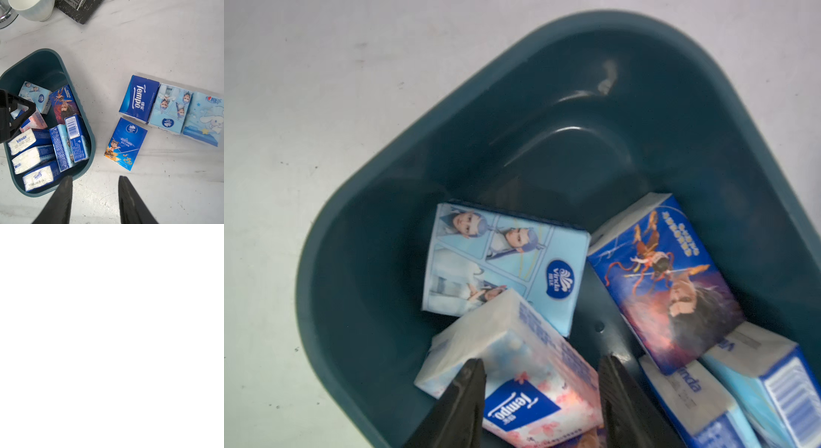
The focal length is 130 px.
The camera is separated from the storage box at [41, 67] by twenty-seven centimetres.
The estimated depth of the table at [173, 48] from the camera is twenty-eight centimetres.
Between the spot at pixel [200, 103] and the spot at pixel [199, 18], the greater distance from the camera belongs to the spot at pixel [199, 18].
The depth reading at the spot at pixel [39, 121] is twenty-four centimetres.
